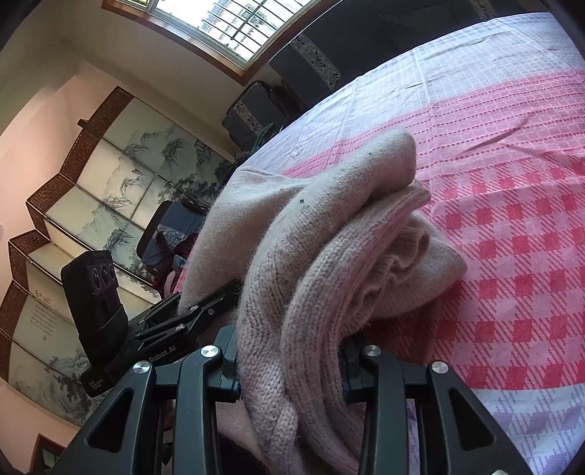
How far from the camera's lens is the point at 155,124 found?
1694mm

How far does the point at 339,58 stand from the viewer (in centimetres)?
96.1

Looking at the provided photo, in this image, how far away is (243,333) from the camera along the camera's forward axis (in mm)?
72

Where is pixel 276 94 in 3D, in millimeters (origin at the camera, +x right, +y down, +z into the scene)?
(-109, -986, 1385)

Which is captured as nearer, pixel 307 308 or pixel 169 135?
pixel 307 308

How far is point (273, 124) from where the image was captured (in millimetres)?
1288

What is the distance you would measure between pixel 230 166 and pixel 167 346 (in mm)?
2212

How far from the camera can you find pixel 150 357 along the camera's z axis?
115 millimetres

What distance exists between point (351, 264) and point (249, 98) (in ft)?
5.698

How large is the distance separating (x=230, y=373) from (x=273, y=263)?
0.132ft

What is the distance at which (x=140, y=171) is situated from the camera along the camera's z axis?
170.6 cm

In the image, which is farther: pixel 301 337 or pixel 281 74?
pixel 281 74

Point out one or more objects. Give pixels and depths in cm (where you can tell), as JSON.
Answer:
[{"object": "pink checked cloth", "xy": [517, 201]}, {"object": "beige knitted garment", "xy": [328, 232], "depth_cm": 7.7}, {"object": "painted folding screen", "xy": [112, 187], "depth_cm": 159.2}, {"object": "window", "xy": [229, 17]}]

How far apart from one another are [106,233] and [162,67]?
5.011ft

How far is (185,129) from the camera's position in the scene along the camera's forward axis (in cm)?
185.8

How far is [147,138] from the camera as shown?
167.9cm

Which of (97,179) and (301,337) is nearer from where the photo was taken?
(301,337)

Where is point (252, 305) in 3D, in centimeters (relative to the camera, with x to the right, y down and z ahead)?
(-1.3, 2.3, 7.5)
